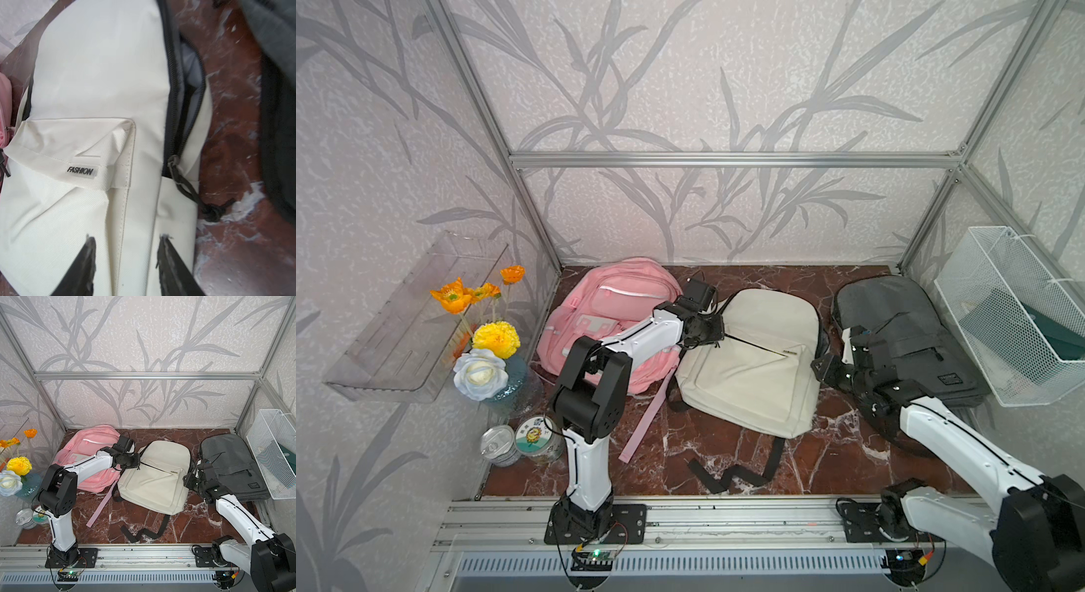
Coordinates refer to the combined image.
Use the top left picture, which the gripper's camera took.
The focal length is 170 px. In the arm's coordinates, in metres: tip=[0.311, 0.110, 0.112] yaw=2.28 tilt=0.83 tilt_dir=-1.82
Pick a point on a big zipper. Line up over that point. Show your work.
Big zipper: at (170, 102)
Going straight down, the gripper lands at: (162, 223)
Error right in the picture: about 0.011 m
Error up in the picture: about 0.102 m
Picture right, in the arm's axes = (cos(yaw), sin(yaw)) = (cos(2.28), sin(2.28)) = (-0.651, 0.759)
Picture up, in the arm's axes = (-sin(yaw), cos(yaw)) = (-0.759, -0.651)
Move = error right * picture right + error up * picture up = 0.011 * (-0.651, 0.759) + 0.102 * (-0.759, -0.651) = (-0.085, -0.058) m
Goal = tip + move = (0.311, 0.110) + (-0.085, -0.058) = (0.226, 0.052) m
Length of the move = sqrt((-0.085)^2 + (-0.058)^2) = 0.103 m
Lined up before the move (within 0.02 m)? 0.103 >= 0.02, so no
